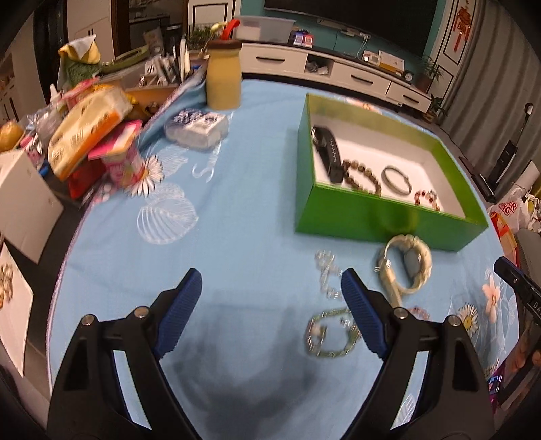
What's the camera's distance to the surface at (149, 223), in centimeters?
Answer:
20.0 centimeters
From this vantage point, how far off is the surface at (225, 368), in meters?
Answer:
0.132 meters
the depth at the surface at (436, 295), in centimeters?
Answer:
18.4 centimeters
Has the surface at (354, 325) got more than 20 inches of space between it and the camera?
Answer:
no
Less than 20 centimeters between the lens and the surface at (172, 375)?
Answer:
yes
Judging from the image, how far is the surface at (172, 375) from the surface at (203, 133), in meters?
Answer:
0.279 meters
